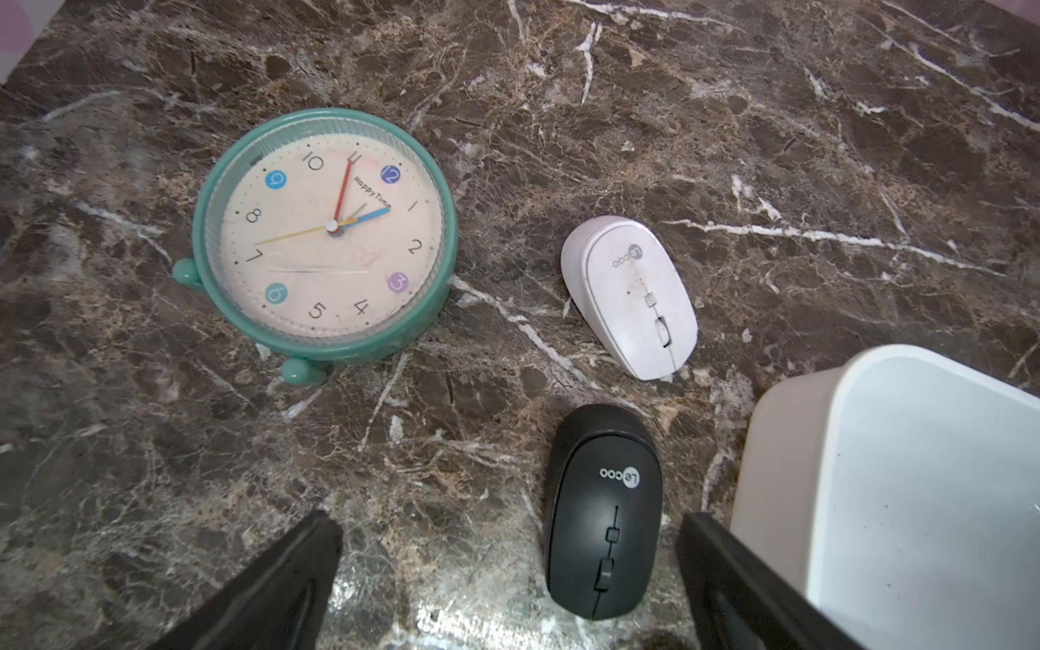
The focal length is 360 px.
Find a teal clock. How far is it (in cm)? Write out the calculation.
Position in the image: (326, 226)
Edges: (242, 331), (416, 142)
Span in the image = √((416 - 242)² + (331 - 142)²) = 257 px
Physical span ≈ 12.1 cm
Distance from the camera = focal length × physical span / span in the image = 360 × 12.1 / 257 = 16.9 cm
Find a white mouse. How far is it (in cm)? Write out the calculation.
Position in the image: (623, 280)
Edges: (588, 220), (673, 372)
Span in the image = √((673 - 588)² + (372 - 220)²) = 174 px
Physical span ≈ 9.7 cm
Distance from the camera = focal length × physical span / span in the image = 360 × 9.7 / 174 = 20.1 cm
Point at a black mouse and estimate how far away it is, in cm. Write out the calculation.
Position in the image: (604, 468)
Edges: (544, 510), (660, 513)
Span in the image = √((660 - 544)² + (513 - 510)²) = 116 px
Physical span ≈ 5.8 cm
Distance from the camera = focal length × physical span / span in the image = 360 × 5.8 / 116 = 18.0 cm
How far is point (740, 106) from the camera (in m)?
0.280
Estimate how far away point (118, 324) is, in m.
0.192
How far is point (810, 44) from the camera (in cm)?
30.5
